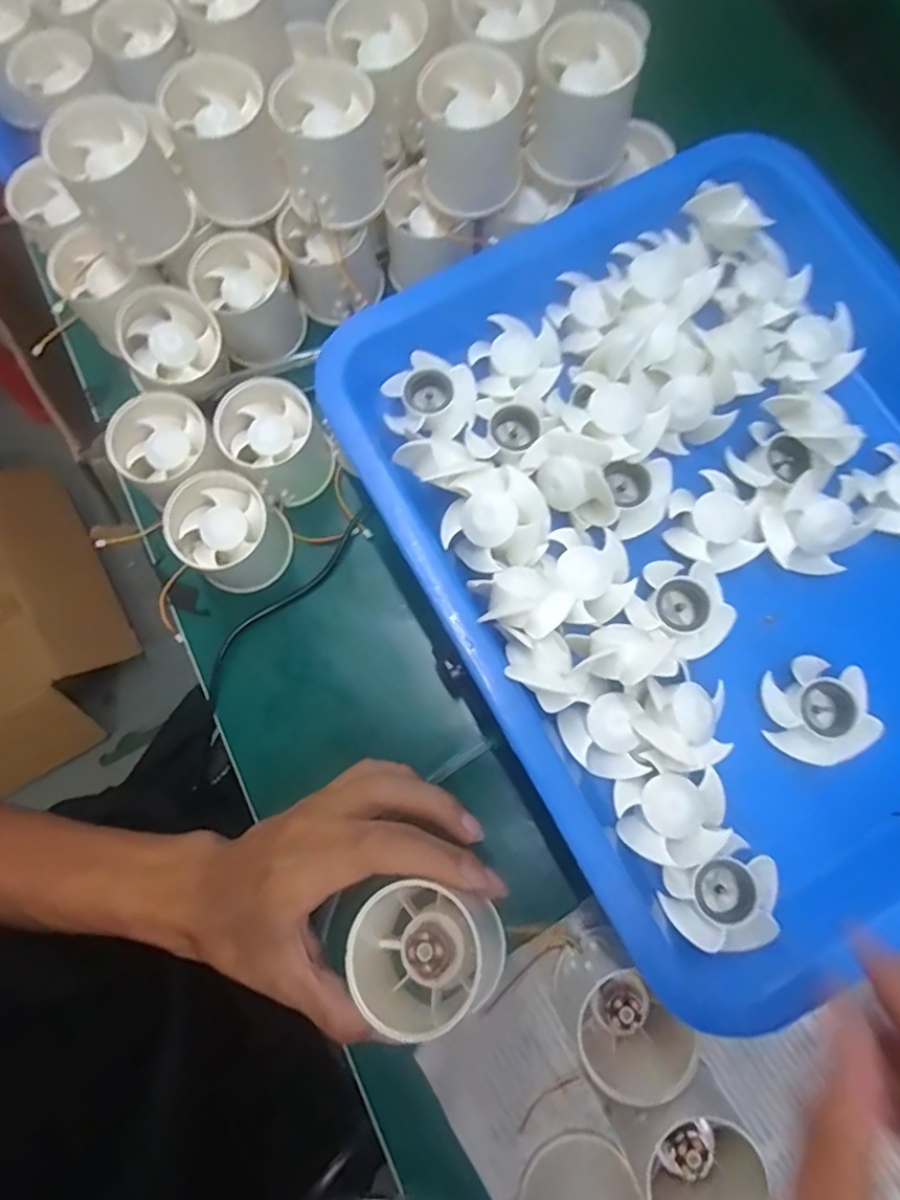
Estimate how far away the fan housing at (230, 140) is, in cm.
33.0
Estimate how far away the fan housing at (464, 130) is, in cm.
32.9
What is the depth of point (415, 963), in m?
0.23
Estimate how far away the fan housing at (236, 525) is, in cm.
33.8
